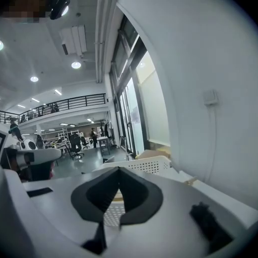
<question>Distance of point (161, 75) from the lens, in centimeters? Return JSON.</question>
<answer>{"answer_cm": 59}</answer>
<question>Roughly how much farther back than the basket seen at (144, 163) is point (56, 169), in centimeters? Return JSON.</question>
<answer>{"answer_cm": 136}</answer>
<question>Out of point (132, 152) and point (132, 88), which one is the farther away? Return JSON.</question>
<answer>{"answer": "point (132, 152)"}</answer>
